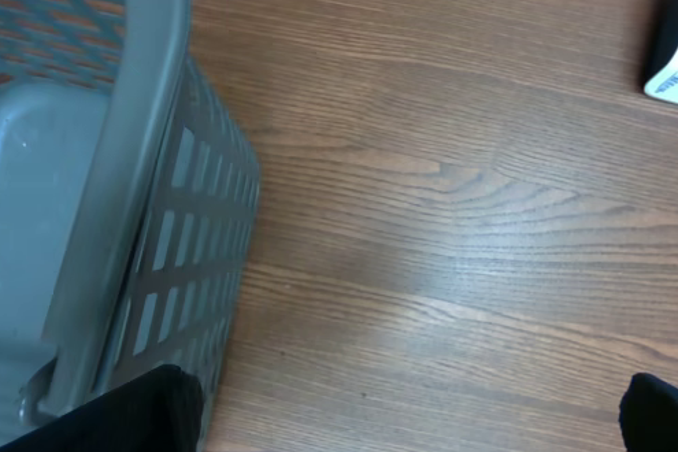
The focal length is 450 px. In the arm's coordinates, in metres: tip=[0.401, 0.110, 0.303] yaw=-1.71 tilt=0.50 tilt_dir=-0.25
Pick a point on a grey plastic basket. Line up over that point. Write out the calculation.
Grey plastic basket: pixel (113, 165)
Where the gripper would land: (384, 288)
Error right in the image: about -0.075 m
Error up in the image: about 0.053 m
Image right, in the arm's axes = (cos(yaw), sin(yaw)) = (cos(-1.71), sin(-1.71)) = (-0.139, -0.990)
Image up, in the arm's axes = (-sin(yaw), cos(yaw)) = (0.990, -0.139)
Move = error right * image right + error up * image up = -0.075 * (-0.139, -0.990) + 0.053 * (0.990, -0.139) = (0.063, 0.067) m
Goal = tip + move = (0.401, 0.110) + (0.063, 0.067) = (0.464, 0.177) m
Length of the move = sqrt(0.063^2 + 0.067^2) = 0.092 m
Lined up before the move (within 0.02 m)? 0.092 >= 0.02, so no
